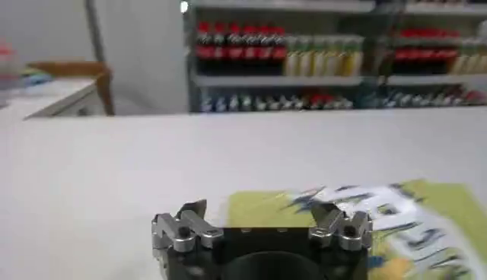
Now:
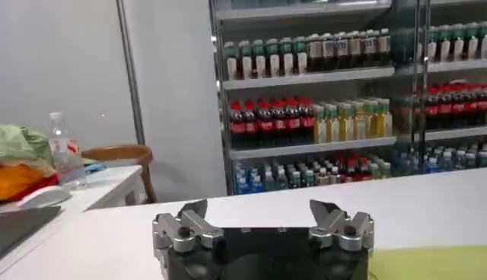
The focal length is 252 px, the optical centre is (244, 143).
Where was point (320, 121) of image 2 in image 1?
[291, 53]
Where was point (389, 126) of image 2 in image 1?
[359, 66]
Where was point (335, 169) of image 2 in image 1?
[300, 104]
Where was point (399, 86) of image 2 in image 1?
[374, 25]
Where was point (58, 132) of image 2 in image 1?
out of view
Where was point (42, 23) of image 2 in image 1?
out of view
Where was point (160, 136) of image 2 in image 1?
[122, 55]
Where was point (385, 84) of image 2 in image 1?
[361, 21]
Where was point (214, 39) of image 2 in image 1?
out of view
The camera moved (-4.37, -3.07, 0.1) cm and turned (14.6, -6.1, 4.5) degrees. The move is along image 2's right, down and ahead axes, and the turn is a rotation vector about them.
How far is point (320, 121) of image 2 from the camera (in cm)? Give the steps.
Same point in image 1: (291, 53)
Lens distortion: small
Without the rotation = (291, 53) rotated by (-14.6, 6.1, -4.5) degrees = (311, 115)
Parallax in x = 311 - 320 = -9 px, too small to triangulate
Estimated depth ≈ 130.6 cm
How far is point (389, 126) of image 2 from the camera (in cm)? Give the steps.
Same point in image 1: (359, 66)
Lens distortion: small
Without the rotation = (359, 66) rotated by (-14.6, 6.1, -4.5) degrees = (382, 120)
Parallax in x = 382 - 389 = -7 px, too small to triangulate
Estimated depth ≈ 132.9 cm
